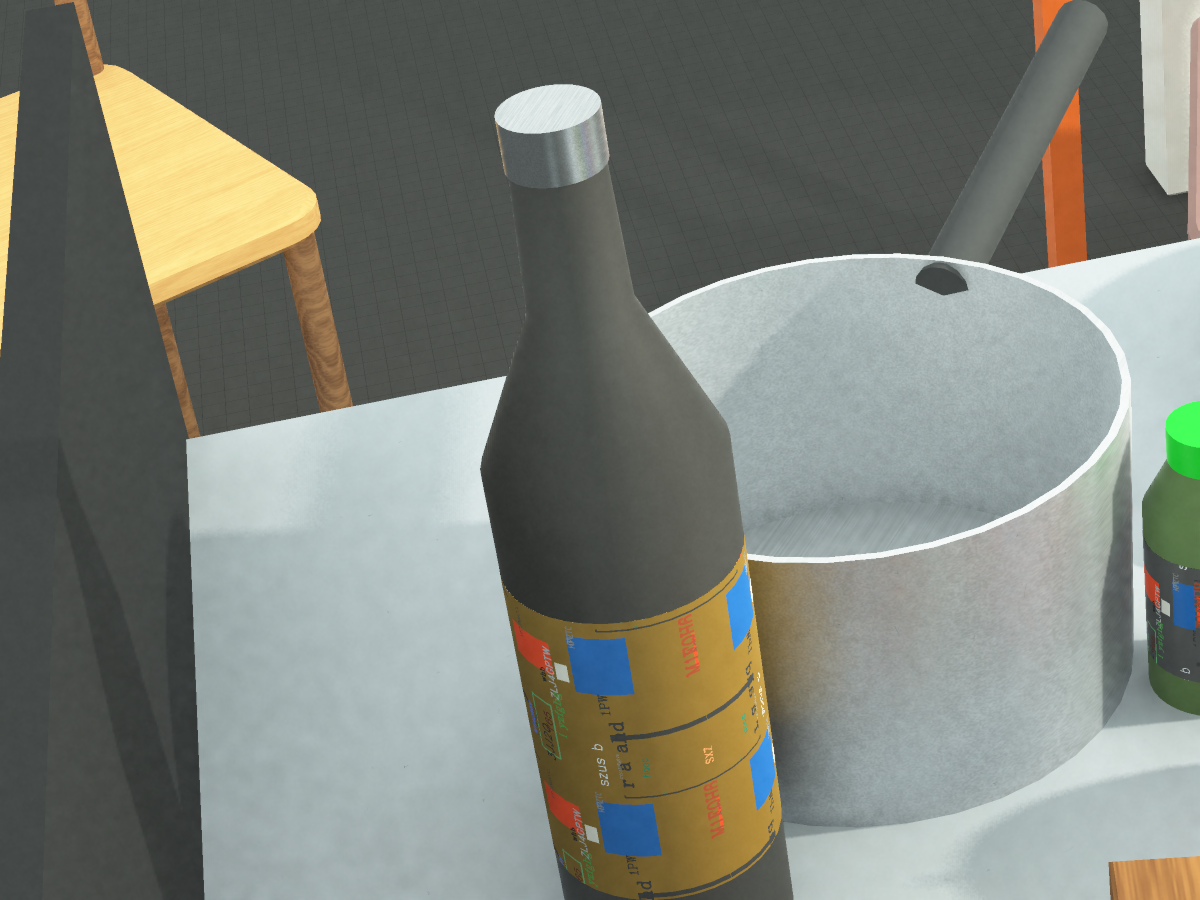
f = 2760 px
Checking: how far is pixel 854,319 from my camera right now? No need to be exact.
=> about 1065 mm
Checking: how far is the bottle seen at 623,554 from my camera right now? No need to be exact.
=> about 805 mm
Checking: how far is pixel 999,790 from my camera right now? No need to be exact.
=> about 953 mm
